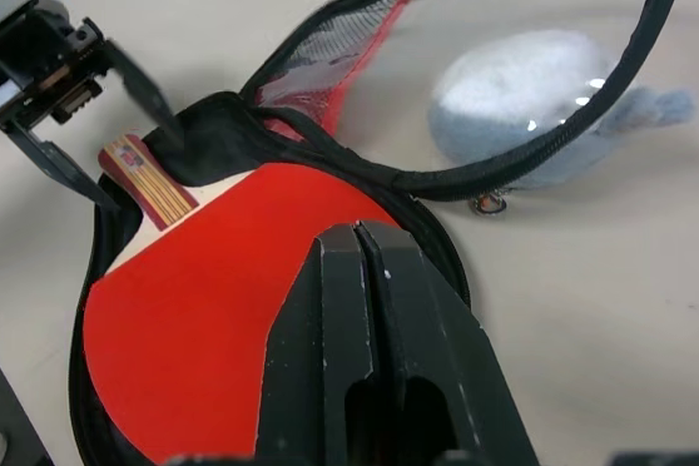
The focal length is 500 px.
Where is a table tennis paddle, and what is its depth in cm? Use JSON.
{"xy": [181, 315], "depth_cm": 20.6}
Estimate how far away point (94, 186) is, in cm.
26.0
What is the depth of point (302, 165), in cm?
25.0
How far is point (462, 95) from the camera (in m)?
0.203
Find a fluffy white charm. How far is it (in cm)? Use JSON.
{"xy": [517, 87], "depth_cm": 18.7}
